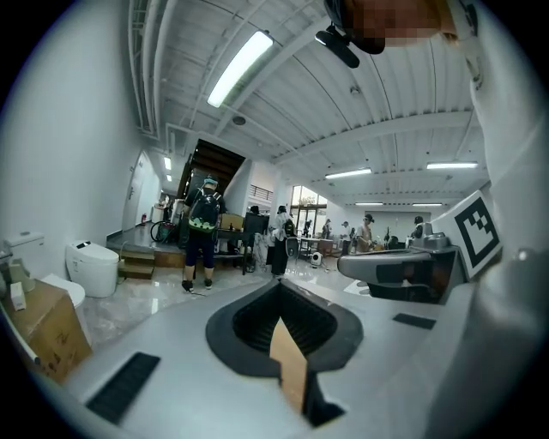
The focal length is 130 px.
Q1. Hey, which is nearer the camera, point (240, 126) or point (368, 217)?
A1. Point (240, 126)

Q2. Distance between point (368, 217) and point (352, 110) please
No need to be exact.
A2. 8 ft

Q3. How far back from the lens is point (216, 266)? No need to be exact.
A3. 8 ft

